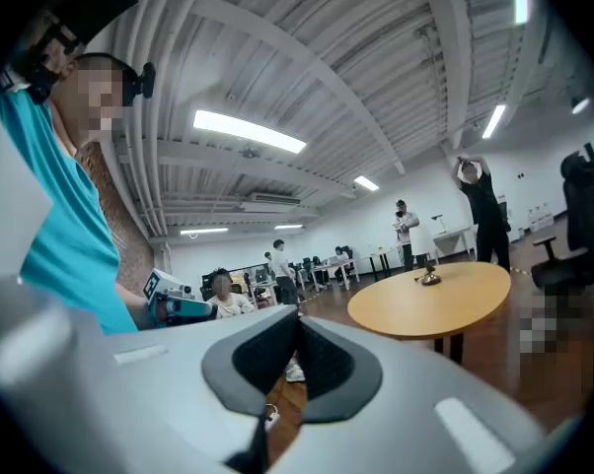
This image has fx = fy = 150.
Operator: checking depth order, the point at (259, 234) or the point at (375, 169) nearer the camera? Format: JSON
Robot: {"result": "point at (375, 169)"}
Operator: Estimate the distance that separates the point at (337, 229) and the point at (343, 153). In feet, please. No need to be exact. Format: JSON
Robot: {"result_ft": 9}
Operator: Estimate depth: the point at (337, 229). In feet, please. No need to be exact. Format: JSON
Robot: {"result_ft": 16}
Operator: Find the distance between the point at (303, 250) and the camera. In feet, please. No need to be exact. Format: JSON
Robot: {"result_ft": 17}
Operator: Please verify whether the lens is less than 8 feet from the point at (427, 213). Format: JSON
Robot: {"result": false}
Operator: Distance of the point at (343, 153) from camera < 5 feet? Format: JSON
Robot: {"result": false}
